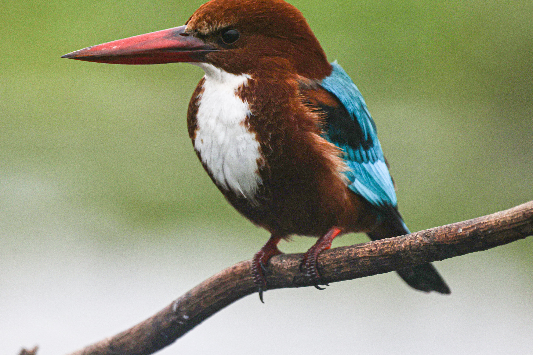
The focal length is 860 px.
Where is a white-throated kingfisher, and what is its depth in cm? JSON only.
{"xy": [277, 127], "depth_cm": 34.7}
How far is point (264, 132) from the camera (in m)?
0.347
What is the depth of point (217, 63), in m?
0.355
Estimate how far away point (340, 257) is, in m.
0.342
